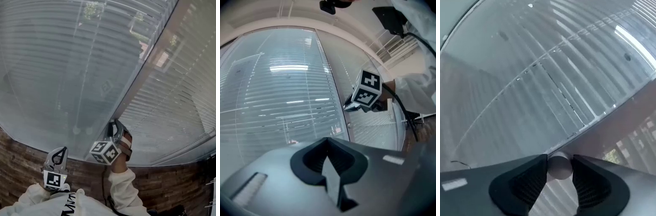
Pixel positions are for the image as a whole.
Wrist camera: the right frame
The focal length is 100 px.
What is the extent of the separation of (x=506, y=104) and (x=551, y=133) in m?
0.110

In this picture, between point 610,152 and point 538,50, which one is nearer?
point 610,152

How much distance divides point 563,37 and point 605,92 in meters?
0.135

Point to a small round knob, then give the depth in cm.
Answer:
(559, 167), 10.1 cm

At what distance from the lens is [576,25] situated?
159 mm

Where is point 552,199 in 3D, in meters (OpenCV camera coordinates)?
(0.003, 0.167, 0.133)

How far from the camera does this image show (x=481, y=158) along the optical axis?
0.207 meters

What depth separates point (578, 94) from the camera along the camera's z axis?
0.145 metres

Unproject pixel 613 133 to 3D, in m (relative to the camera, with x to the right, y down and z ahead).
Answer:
(0.075, 0.029, 0.092)

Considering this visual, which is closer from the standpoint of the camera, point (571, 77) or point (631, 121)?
point (631, 121)

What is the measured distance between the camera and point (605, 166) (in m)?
0.060

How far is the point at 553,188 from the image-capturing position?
134 millimetres

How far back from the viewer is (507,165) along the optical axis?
0.065 m

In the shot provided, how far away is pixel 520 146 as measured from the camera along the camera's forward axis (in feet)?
0.555

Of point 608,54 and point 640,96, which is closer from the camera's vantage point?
point 640,96

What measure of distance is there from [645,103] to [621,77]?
6.0 centimetres

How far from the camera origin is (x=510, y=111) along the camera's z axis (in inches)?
7.33

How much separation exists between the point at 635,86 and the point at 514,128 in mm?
222
